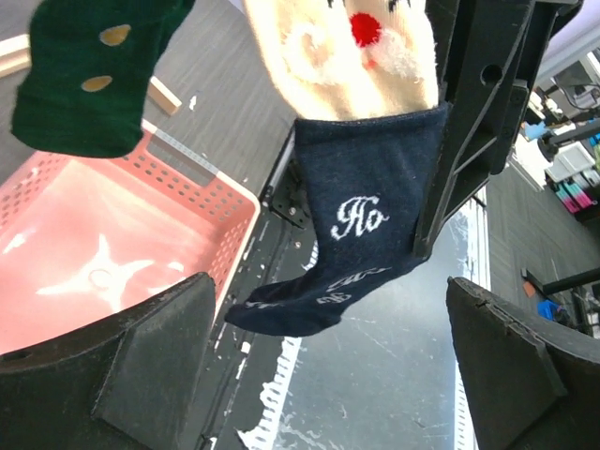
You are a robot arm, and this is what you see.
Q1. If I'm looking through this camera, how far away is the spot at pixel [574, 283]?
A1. 331.4 cm

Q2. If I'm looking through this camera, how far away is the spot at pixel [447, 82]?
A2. 16.5 cm

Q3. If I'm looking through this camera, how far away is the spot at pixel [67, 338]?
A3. 8.7 cm

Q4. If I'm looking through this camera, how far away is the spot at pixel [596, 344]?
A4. 7.4 cm

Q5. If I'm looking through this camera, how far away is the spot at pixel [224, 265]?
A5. 46.3 cm

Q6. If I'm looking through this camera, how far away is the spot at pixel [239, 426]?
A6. 45.6 cm

